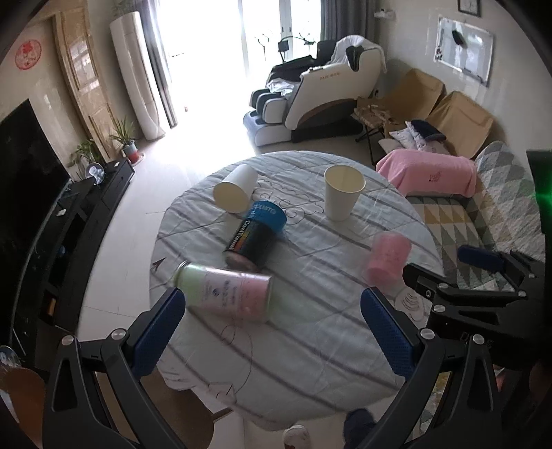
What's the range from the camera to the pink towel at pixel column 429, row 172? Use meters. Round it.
It's roughly 0.75 meters from the lens.
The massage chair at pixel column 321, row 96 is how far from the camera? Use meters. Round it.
The depth is 1.47 meters.
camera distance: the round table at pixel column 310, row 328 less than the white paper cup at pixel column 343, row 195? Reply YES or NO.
YES.
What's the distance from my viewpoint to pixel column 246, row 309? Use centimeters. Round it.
Maybe 25 centimeters.
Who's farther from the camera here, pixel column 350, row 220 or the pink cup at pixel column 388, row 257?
The more distant is pixel column 350, row 220.
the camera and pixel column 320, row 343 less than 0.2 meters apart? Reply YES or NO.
NO.
